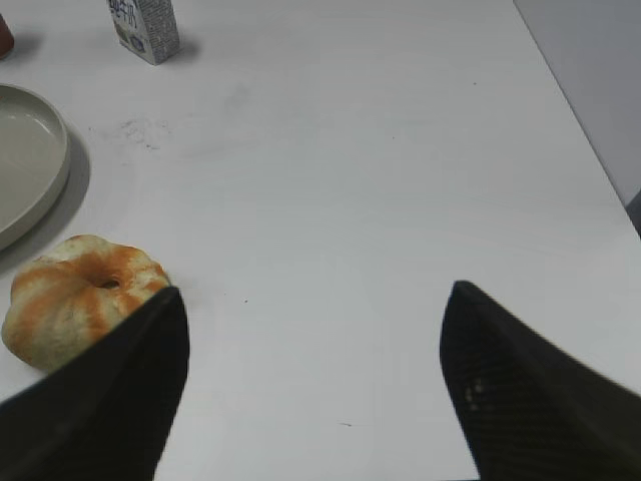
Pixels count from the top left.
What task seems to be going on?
The gripper seems to be moving over a table, perhaps to pick up one of the objects on it, though it isn't holding anything yet.
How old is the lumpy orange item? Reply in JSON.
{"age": null, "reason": "can't tell from the photo"}
Camera-to-lumpy orange-and-white striped fruit at (83, 295) range in meters? No need to be exact.
around 0.33 metres
Let me know the depth of point (434, 90). Use meters. No need to be exact.
around 0.52 metres
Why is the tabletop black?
The tabletop isn't black; it's white or light grey.
